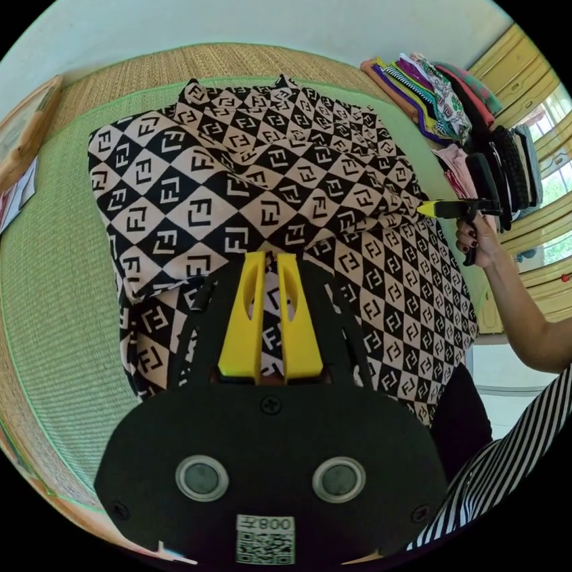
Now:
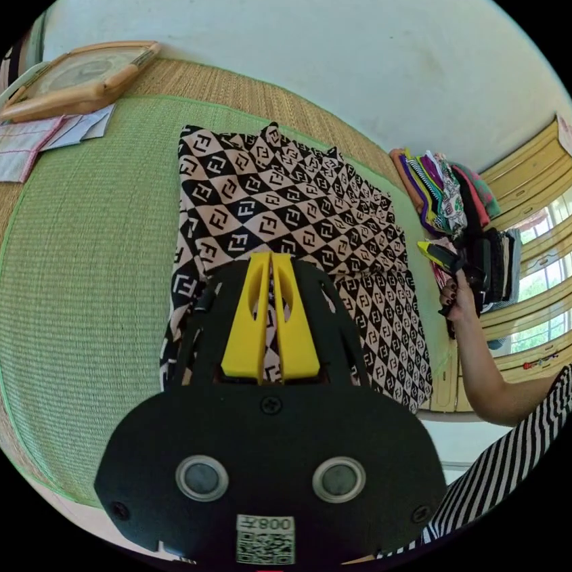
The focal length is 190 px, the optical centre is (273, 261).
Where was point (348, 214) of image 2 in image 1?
[324, 146]
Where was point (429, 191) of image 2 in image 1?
[419, 95]
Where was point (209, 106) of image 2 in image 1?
[122, 101]
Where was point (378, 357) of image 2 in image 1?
[406, 315]
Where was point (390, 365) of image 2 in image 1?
[424, 318]
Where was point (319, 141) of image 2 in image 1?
[263, 76]
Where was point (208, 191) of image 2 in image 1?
[123, 193]
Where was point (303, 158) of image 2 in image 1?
[242, 101]
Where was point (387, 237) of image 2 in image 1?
[382, 158]
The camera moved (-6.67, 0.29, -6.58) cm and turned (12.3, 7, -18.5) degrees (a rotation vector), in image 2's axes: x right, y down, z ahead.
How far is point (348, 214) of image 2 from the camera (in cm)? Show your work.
Same point in image 1: (324, 146)
Lens distortion: too large to triangulate
Depth ≈ 34.4 cm
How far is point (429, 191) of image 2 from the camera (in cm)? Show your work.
Same point in image 1: (419, 95)
Lens distortion: too large to triangulate
Depth ≈ 62.6 cm
